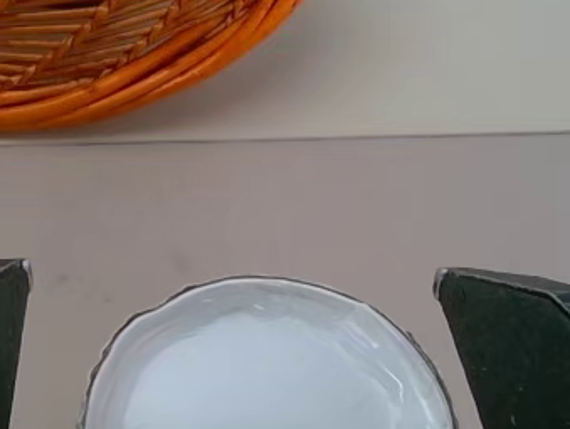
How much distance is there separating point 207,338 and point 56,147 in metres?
0.171

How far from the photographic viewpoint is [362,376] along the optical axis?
3.86 inches

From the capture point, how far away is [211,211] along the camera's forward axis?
0.763ft

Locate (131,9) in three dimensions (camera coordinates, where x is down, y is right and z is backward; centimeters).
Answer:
(-7.7, -5.8, -24.8)

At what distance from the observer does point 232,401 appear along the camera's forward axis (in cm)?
9.4

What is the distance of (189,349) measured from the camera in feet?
0.327

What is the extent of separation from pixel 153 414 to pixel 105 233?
0.133 m

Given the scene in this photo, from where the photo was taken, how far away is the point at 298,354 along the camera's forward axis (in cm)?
10.1

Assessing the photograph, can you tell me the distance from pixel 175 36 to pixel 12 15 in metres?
0.063

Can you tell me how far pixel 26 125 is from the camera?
0.809 ft

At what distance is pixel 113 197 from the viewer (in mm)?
230

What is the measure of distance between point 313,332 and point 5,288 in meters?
0.046

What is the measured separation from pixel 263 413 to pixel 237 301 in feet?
0.065

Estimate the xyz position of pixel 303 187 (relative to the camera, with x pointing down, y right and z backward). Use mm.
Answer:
(-10, 6, -251)

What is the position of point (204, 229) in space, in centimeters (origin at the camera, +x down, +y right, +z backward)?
(0.5, -2.8, -22.4)

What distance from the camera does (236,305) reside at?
4.17 inches

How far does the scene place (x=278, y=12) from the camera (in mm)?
287
